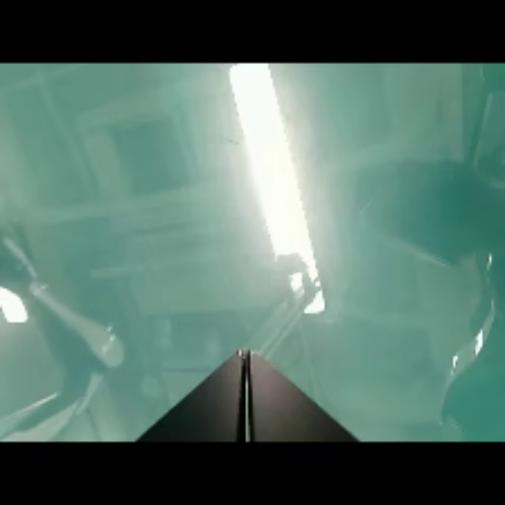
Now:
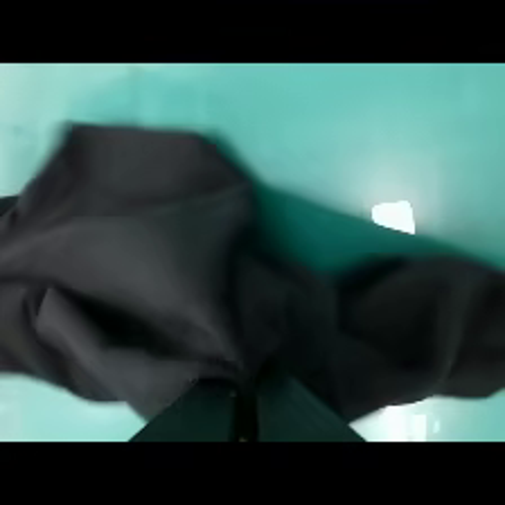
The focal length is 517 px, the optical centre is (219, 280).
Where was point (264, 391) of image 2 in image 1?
on the gripper
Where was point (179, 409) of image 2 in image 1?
on the gripper
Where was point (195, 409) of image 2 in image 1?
on the gripper
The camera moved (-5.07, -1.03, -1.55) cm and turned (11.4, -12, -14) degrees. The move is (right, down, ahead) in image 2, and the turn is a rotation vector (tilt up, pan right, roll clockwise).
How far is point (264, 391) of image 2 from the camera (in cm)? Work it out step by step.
Same point in image 1: it moves with the camera, so can't triangulate
Depth by eye ≈ 13.3 cm
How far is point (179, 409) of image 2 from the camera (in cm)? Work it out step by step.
Same point in image 1: it moves with the camera, so can't triangulate
Depth by eye ≈ 12.1 cm
